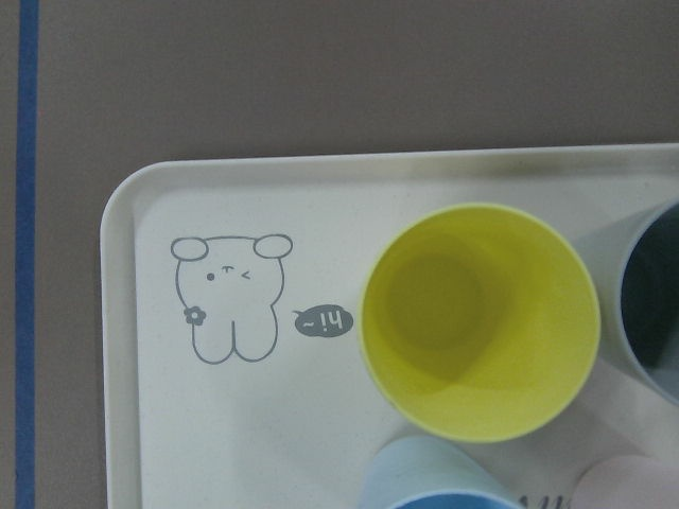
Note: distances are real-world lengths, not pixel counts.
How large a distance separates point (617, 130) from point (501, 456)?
167 millimetres

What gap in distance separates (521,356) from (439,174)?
94 millimetres

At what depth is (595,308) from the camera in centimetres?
15.2

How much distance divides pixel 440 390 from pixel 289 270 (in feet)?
0.304

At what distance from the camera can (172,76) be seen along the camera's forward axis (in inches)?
9.65

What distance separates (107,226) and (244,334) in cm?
8.2

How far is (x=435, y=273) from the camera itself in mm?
234

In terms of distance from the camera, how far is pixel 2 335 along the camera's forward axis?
0.244 metres

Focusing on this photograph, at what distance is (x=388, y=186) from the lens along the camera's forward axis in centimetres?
23.8

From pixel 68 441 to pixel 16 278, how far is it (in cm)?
8.5

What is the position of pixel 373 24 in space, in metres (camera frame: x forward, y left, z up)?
(0.244, -0.017, 0.115)

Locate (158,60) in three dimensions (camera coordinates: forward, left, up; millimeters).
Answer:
(246, 90, 98)

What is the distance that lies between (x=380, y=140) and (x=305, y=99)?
0.042m

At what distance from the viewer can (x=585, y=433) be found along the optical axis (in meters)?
0.232

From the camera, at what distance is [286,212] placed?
240mm

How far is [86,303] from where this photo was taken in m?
0.244

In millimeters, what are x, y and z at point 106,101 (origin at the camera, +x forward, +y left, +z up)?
(246, 116, 78)

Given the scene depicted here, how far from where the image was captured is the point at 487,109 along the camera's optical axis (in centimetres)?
24.2
